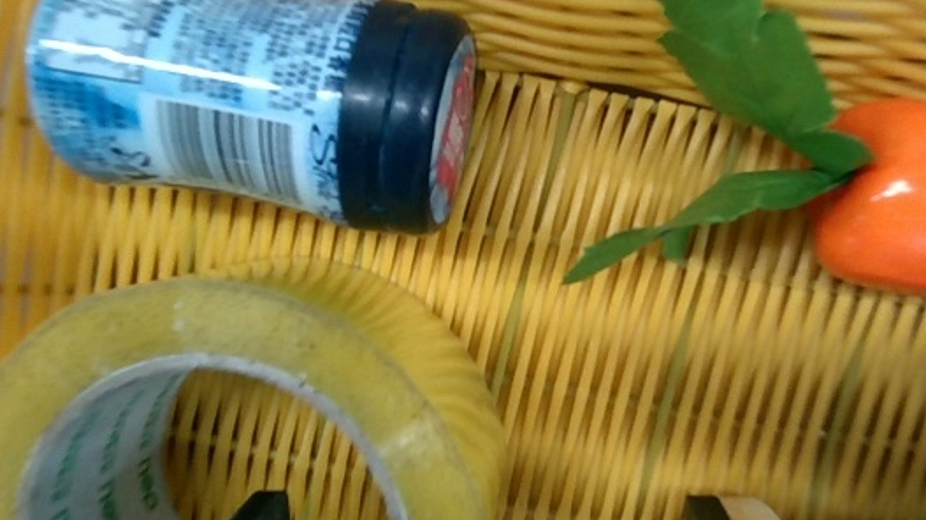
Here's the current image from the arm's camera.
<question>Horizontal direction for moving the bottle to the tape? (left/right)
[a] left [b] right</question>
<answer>[b] right</answer>
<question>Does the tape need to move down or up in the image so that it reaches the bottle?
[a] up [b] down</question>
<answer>[a] up</answer>
